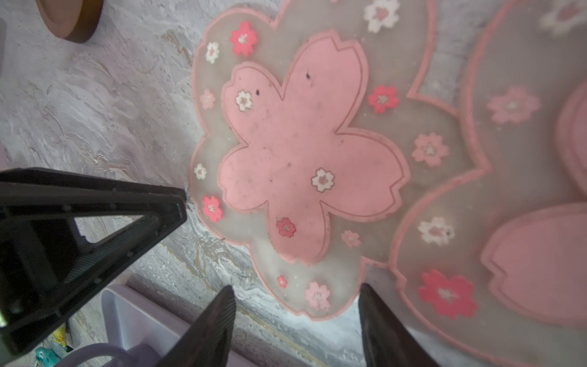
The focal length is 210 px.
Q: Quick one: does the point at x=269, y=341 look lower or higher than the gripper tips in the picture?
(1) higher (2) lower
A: (2)
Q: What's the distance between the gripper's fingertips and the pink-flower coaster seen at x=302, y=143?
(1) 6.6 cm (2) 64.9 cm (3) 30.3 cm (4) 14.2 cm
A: (1)
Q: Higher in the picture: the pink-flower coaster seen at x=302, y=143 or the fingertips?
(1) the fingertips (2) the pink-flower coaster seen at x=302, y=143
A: (2)
